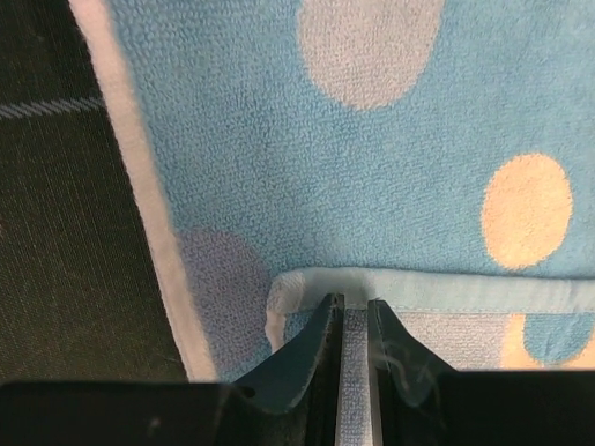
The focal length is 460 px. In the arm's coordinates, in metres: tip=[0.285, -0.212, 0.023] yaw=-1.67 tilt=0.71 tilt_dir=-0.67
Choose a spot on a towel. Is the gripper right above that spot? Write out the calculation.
Towel: at (491, 151)
Where the gripper would land: (351, 304)
Offset right in the image ≈ 0.053 m
Offset up in the image ≈ 0.049 m
Image right, in the arm's axes = (cos(yaw), sin(yaw)) = (cos(-1.67), sin(-1.67)) = (-0.099, -0.995)
Image up, in the arm's axes = (-sin(yaw), cos(yaw)) = (0.995, -0.099)
Move = offset right × image right + offset up × image up = 0.053 × (-0.099, -0.995) + 0.049 × (0.995, -0.099) = (0.044, -0.058) m
Target = tip + move = (0.285, -0.212) + (0.044, -0.058) = (0.329, -0.270) m
Distance to move = √(0.044² + (-0.058)²) = 0.073 m
Lined up (within 0.02 m)? 0.073 ≥ 0.02, so no
